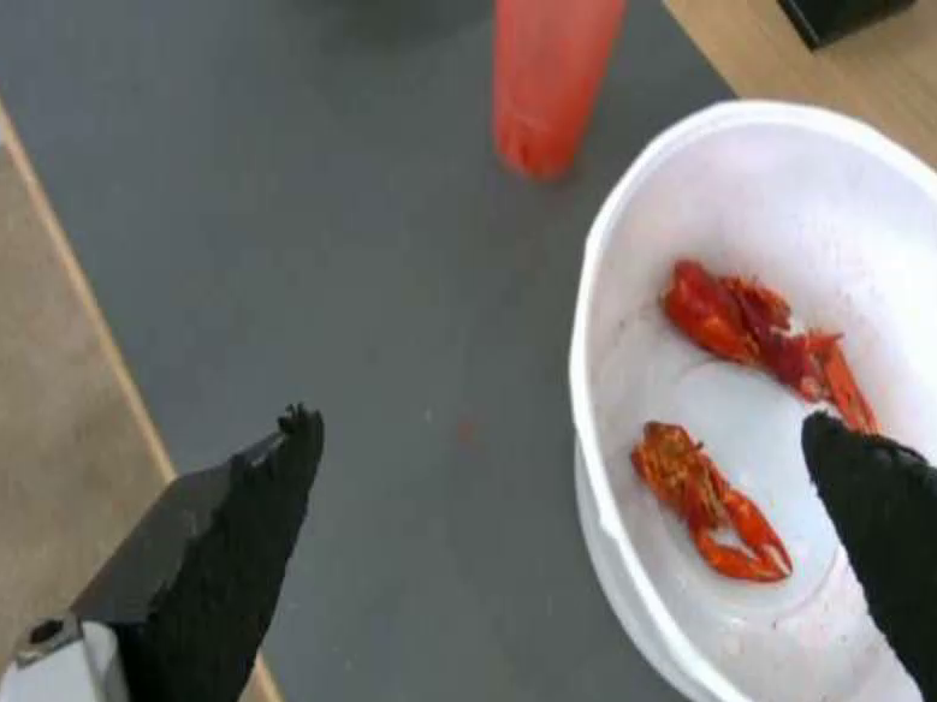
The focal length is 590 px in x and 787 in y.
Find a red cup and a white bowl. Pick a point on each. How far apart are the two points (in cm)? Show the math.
Red cup: pixel (552, 72), depth ≈ 30.4 cm
White bowl: pixel (854, 216), depth ≈ 31.0 cm
Difference across the image ≈ 17.1 cm
Depth difference = 31.0 − 30.4 = 0.6 cm
Straight-line distance = √(difference across the image² + depth difference²) = √(17.1² + 0.6²) = 17.1 cm
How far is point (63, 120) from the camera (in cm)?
32.1
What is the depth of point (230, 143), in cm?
33.5
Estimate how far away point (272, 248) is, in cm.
31.9
